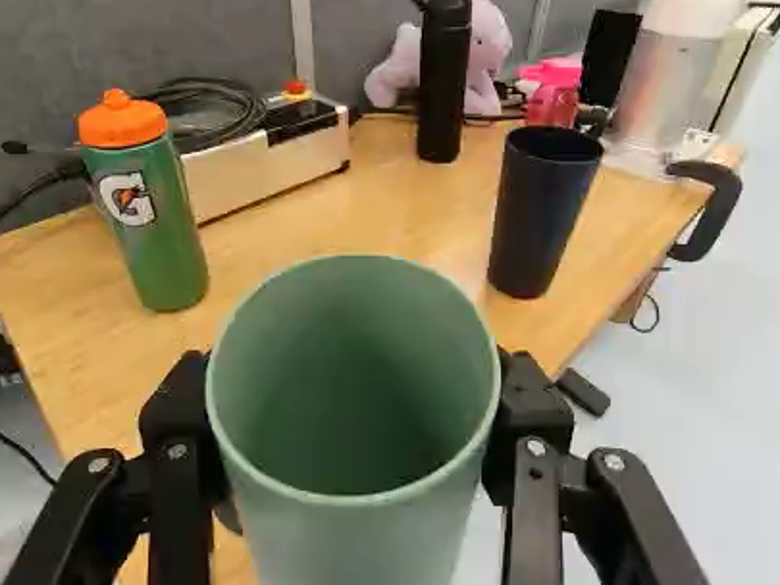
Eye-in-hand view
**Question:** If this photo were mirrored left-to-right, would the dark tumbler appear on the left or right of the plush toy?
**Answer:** left

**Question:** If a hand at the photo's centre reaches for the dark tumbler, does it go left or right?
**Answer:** right

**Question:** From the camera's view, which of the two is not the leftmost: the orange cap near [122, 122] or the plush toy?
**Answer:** the plush toy

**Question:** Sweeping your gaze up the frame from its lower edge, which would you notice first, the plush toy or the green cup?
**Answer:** the green cup

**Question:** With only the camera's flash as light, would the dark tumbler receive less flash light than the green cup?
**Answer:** yes

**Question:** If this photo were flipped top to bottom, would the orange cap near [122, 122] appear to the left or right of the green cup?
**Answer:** left

